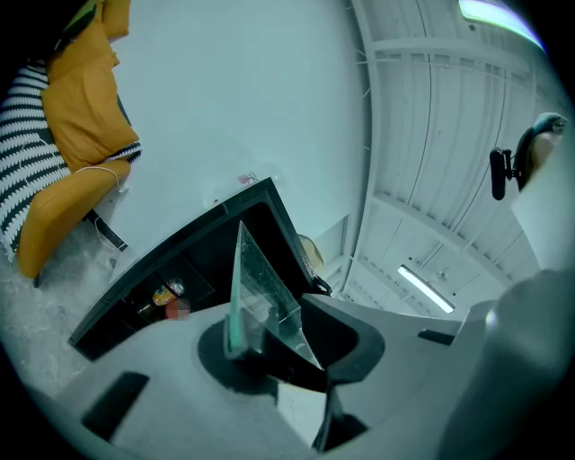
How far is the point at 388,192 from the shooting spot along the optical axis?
1.718m

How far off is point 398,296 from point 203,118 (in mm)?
4113

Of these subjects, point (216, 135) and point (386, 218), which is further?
point (386, 218)

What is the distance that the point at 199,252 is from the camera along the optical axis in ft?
1.583

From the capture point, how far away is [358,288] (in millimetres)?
4080

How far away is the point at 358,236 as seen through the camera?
2.647 m

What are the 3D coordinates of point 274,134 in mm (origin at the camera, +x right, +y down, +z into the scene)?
(-92, -652, 817)

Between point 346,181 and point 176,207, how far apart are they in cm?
171.8

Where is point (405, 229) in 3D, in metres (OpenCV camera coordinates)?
(1.875, 0.008, 1.755)

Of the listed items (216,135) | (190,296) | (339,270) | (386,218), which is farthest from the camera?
(339,270)

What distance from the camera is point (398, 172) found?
1.424 m

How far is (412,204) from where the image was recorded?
1469 millimetres

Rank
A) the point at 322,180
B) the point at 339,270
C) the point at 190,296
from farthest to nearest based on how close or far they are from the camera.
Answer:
the point at 339,270
the point at 322,180
the point at 190,296

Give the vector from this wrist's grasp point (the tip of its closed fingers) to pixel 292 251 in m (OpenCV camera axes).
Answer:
(0.003, 0.001, 0.217)

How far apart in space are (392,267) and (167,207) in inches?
141.07

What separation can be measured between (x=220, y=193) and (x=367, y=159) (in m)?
1.846

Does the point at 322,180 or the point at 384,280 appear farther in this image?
the point at 384,280

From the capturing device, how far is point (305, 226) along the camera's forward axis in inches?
61.36

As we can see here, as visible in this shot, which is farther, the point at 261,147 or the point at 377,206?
the point at 377,206

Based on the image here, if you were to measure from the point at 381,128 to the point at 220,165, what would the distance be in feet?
5.713

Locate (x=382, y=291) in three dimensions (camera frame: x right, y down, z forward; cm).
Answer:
(256.4, 170.2, 304.6)

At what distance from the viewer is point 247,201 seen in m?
0.253

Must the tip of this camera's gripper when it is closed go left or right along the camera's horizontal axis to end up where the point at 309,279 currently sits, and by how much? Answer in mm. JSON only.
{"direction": "right", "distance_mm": 56}

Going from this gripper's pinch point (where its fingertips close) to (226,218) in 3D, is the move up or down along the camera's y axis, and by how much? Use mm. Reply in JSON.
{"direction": "up", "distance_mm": 73}

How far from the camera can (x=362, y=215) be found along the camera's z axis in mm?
2363

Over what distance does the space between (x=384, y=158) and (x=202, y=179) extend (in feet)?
6.838

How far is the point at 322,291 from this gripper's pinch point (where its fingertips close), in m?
0.322
